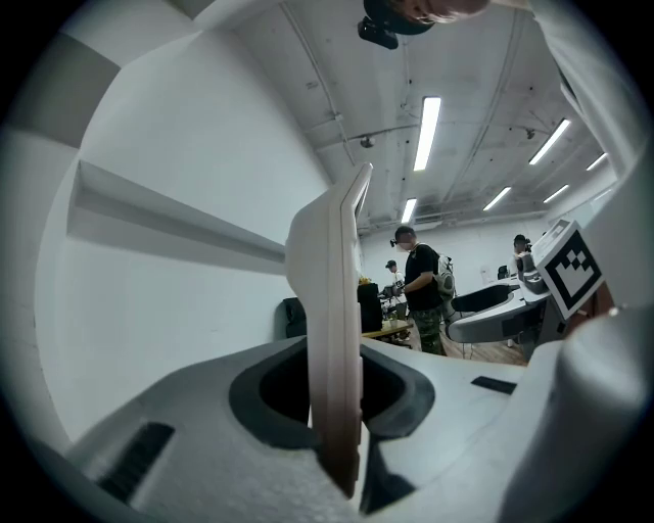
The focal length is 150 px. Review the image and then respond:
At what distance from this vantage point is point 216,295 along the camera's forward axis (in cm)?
59.2

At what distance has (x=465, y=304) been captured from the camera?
191mm

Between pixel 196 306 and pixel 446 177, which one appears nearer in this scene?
pixel 196 306

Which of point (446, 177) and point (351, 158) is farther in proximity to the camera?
point (446, 177)

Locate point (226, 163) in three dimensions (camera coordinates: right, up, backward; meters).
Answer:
(-0.440, 0.418, -0.542)

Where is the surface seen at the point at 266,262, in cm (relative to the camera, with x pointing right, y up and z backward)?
(-39.5, -2.0, -96.5)

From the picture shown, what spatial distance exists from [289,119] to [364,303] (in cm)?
210.6

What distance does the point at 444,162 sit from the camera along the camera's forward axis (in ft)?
8.086

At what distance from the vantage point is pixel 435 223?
437.6 cm

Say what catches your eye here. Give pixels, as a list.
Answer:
- calculator (334, 328)

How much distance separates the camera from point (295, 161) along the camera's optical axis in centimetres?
128.4

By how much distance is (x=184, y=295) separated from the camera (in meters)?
0.454

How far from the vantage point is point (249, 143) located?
0.694 m

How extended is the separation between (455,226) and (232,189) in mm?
6217

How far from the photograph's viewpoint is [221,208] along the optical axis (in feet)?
1.683

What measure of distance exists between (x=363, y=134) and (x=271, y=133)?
52.96 inches

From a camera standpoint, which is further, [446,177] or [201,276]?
[446,177]

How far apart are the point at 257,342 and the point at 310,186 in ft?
4.903
